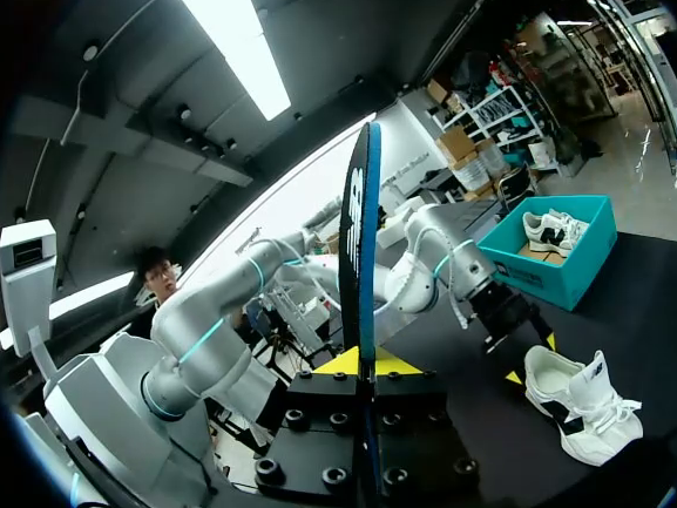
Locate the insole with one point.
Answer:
(358, 238)

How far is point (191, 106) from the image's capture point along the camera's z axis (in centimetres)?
209.6

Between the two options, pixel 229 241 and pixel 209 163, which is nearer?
pixel 209 163

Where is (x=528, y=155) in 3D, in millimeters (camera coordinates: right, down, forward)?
(2776, -1514, 2652)

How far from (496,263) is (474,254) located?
1.077ft

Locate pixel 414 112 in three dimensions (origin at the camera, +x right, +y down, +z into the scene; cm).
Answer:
(148.0, -293.7, 428.8)

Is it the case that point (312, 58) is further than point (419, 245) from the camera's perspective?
Yes

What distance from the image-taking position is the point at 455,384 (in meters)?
0.487

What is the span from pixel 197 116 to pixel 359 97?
3.307 meters

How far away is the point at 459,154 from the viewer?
7.782ft

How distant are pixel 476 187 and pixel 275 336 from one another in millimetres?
2720

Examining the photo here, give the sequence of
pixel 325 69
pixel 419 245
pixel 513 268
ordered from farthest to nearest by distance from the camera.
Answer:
1. pixel 325 69
2. pixel 513 268
3. pixel 419 245

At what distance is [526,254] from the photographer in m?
0.653

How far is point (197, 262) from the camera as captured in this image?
4766mm

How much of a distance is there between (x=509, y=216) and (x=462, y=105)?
3.668 meters

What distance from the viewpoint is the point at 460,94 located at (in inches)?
117.32

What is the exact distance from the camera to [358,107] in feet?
14.352

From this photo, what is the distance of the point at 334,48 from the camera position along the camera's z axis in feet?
9.143
